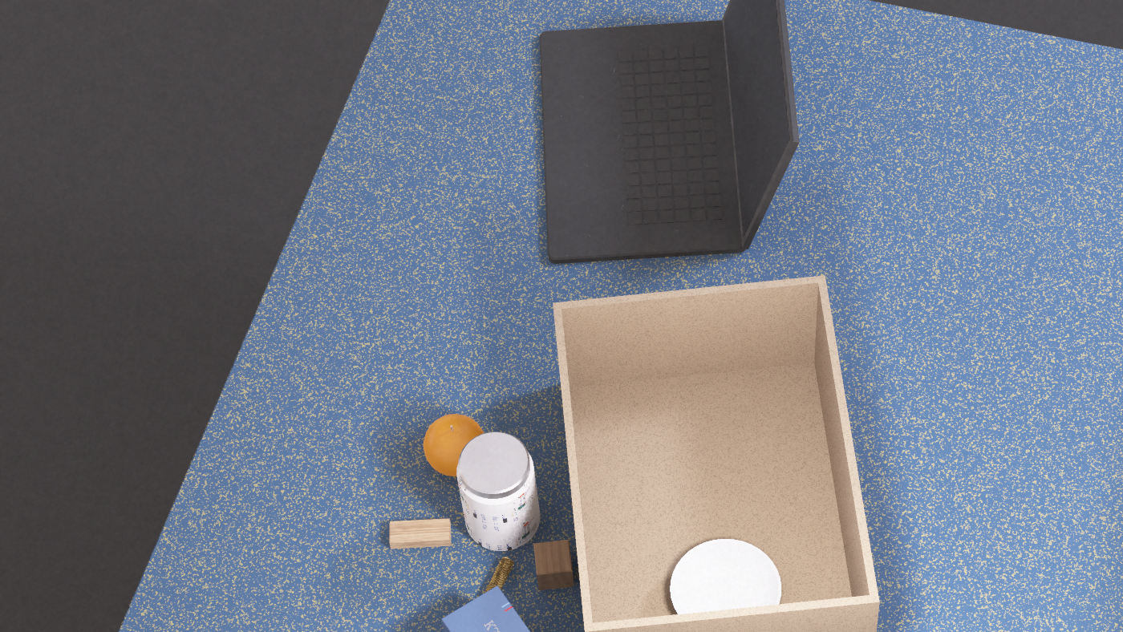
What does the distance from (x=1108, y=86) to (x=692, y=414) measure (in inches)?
27.11

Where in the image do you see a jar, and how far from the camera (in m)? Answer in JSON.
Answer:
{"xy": [498, 491], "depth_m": 2.753}

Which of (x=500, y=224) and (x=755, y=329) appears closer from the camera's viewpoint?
(x=755, y=329)

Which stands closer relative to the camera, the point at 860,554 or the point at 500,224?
the point at 860,554

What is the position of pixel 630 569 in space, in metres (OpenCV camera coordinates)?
(0.076, 0.278, 2.838)

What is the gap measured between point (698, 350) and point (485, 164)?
404 mm

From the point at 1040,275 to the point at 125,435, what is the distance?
1538 mm

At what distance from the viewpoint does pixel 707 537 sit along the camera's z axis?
2.854 metres

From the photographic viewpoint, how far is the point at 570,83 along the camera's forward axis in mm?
3196

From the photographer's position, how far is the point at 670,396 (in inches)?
116.32

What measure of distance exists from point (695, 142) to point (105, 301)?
1289 millimetres

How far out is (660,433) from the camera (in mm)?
2929

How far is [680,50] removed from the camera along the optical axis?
3213 mm

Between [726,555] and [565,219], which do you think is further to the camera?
[565,219]

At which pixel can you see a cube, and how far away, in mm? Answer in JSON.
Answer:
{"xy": [553, 565], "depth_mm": 2806}

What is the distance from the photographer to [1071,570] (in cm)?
281.0

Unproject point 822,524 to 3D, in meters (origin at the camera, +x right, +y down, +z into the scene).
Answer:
(0.289, 0.230, 2.855)

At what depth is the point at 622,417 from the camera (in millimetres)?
2943

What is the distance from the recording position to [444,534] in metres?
2.861
